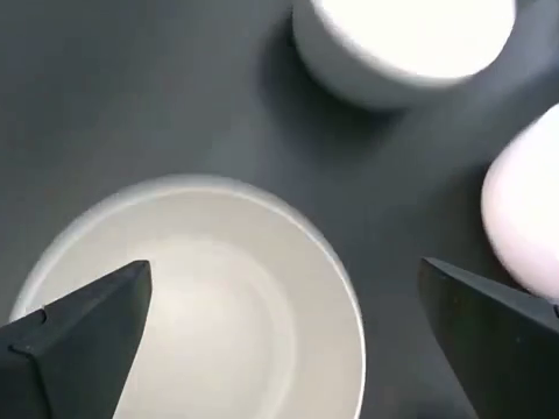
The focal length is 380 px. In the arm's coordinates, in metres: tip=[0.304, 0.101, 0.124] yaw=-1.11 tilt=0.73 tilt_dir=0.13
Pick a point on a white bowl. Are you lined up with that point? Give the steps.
White bowl: at (253, 349)
Where the gripper would land if it went straight down: (208, 314)
Gap right in the picture ~ 0.029 m
Gap up in the picture ~ -0.021 m
Picture right, in the arm's axes = (cos(yaw), sin(yaw)) = (cos(-1.11), sin(-1.11)) = (0.445, -0.896)
Picture up, in the arm's axes = (-sin(yaw), cos(yaw)) = (0.896, 0.445)
Move = gap right * picture right + gap up * picture up = 0.029 * (0.445, -0.896) + (-0.021) * (0.896, 0.445) = (-0.006, -0.035) m
Goal = tip + move = (0.304, 0.101) + (-0.006, -0.035) = (0.298, 0.066) m
Length of the move = sqrt((-0.006)**2 + (-0.035)**2) = 0.036 m
Lined up (within 0.02 m)? 0.036 >= 0.02, so no
